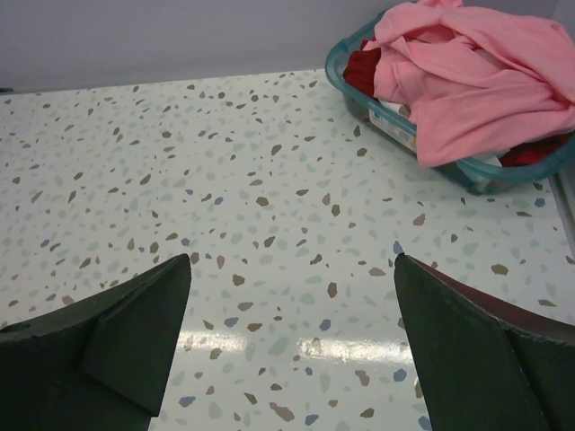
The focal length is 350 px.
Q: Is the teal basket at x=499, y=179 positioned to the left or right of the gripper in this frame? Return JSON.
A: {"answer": "right"}
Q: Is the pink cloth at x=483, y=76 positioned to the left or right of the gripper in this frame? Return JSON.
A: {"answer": "right"}
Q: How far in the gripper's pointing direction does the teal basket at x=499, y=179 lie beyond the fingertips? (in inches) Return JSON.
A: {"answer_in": 8.5}
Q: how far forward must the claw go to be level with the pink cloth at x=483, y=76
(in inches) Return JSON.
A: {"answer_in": 12.2}
